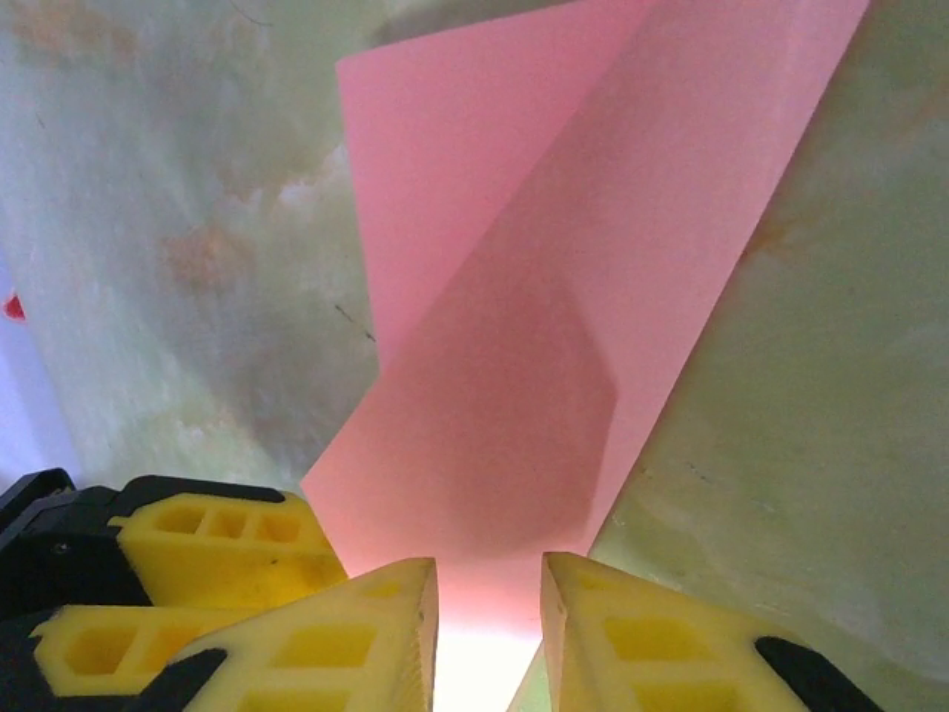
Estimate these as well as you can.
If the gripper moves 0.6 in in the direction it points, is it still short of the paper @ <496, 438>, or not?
yes
